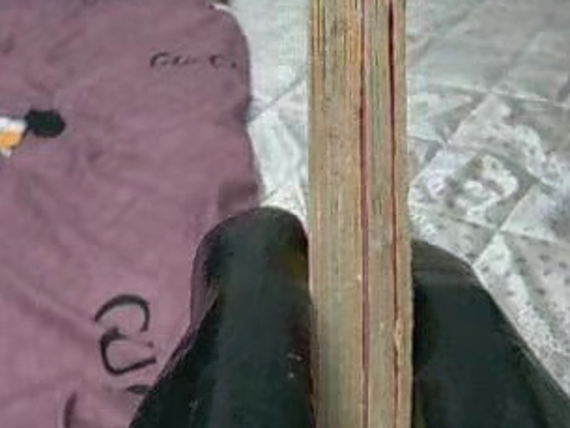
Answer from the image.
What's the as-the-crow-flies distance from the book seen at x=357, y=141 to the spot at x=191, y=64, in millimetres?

About 792 millimetres, straight-line.

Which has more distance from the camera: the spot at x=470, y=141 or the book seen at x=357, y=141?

the spot at x=470, y=141

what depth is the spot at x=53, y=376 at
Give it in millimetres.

Depth: 509 millimetres.

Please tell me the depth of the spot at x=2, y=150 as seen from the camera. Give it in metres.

0.765 metres from the camera.

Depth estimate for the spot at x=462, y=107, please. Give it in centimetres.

Close to 75.4 centimetres.

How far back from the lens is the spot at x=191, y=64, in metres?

0.841 metres or so.

